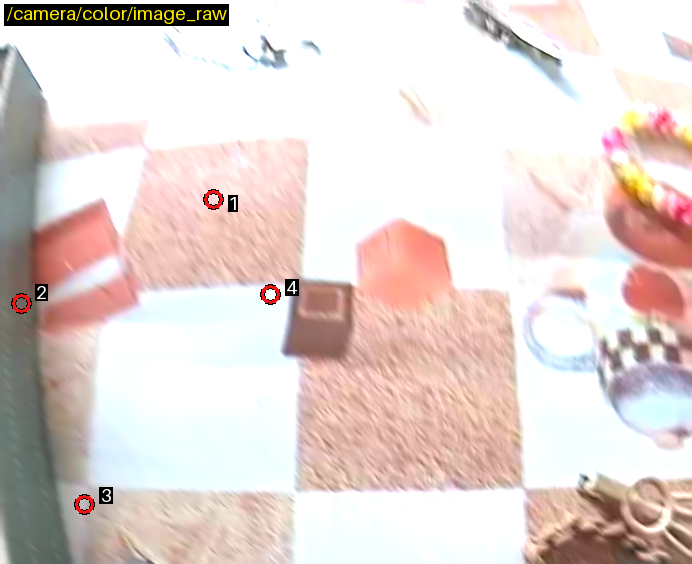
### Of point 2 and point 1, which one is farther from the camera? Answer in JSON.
{"value": "point 1"}

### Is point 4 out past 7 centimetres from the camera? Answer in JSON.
{"value": true}

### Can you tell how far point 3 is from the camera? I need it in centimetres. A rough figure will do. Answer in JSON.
{"value_cm": 14}

